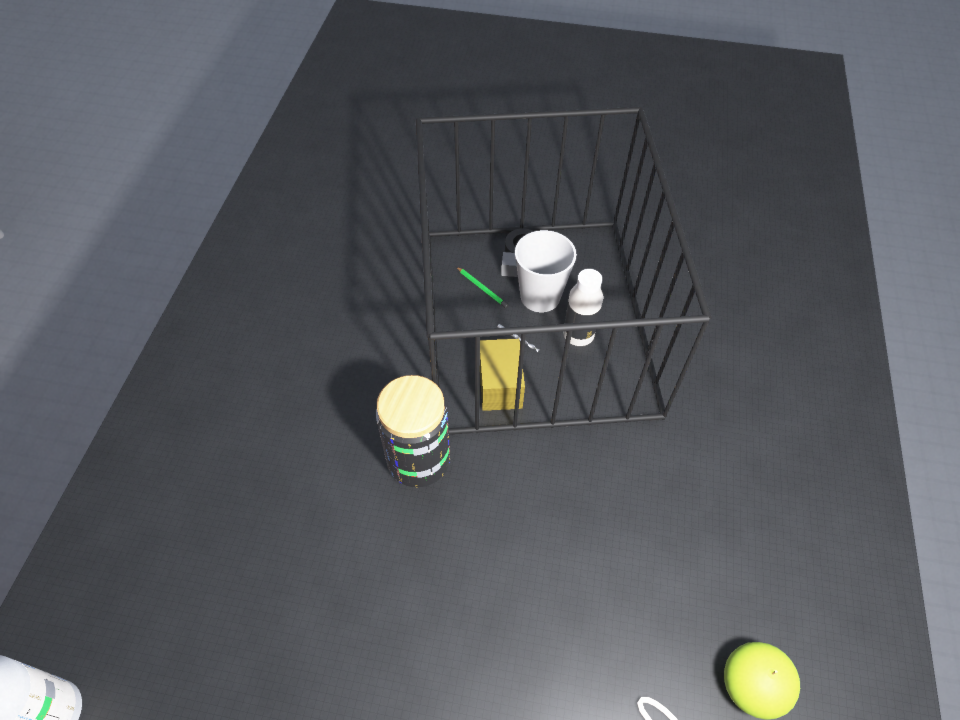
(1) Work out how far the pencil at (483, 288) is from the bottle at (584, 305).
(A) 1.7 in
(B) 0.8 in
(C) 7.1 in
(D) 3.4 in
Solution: (C) 7.1 in
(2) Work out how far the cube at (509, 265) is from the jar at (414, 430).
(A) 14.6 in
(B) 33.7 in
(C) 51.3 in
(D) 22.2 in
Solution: (A) 14.6 in
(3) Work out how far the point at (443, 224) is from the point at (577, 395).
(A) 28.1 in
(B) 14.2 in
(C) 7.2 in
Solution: (B) 14.2 in
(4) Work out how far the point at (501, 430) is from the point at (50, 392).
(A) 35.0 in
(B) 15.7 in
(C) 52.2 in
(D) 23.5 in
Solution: (C) 52.2 in
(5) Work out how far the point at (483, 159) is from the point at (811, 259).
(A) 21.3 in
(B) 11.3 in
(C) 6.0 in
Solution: (A) 21.3 in
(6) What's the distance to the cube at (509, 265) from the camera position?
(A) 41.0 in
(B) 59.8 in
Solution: (A) 41.0 in
